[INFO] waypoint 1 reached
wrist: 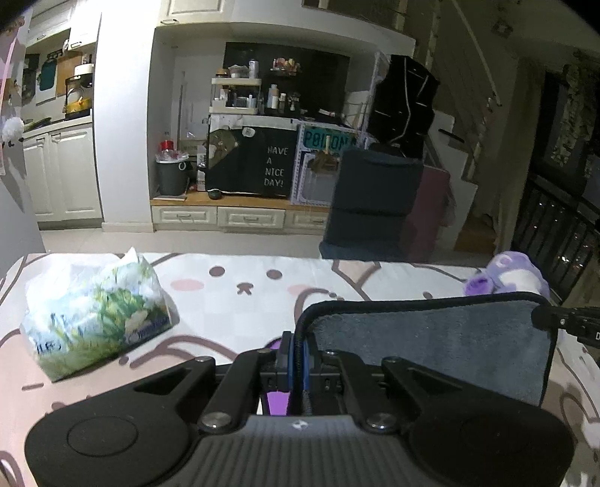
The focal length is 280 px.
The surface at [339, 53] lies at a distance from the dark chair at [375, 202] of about 1.52 metres.
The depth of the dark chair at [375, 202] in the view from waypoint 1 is 1.10 metres.
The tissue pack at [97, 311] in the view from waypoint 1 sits 0.23 metres from the camera.
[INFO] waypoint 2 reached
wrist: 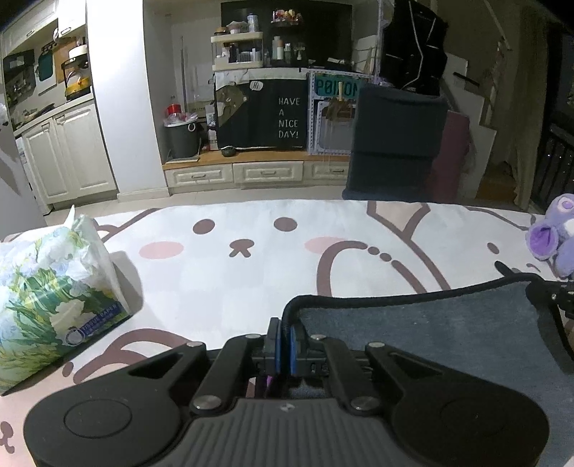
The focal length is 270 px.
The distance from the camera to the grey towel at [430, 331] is 0.18 metres.
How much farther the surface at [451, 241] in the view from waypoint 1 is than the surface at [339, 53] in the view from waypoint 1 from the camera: 0.69 metres.
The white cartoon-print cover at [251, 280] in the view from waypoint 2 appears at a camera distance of 0.23 metres.
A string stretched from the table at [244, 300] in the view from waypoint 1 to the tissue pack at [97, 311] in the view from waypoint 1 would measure 0.20 metres.
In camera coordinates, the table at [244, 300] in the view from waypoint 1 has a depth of 0.38 metres.
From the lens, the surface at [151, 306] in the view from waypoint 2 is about 0.20 metres away.
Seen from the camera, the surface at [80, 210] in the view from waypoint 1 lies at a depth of 1.70 metres.
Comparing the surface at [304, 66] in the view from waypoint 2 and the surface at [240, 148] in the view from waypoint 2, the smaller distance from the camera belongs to the surface at [304, 66] in the view from waypoint 2.
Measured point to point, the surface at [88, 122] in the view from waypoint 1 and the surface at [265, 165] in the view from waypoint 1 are 1.38 metres apart.
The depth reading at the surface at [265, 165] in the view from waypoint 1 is 1.85 metres.
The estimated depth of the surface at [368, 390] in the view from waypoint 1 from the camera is 0.07 metres.
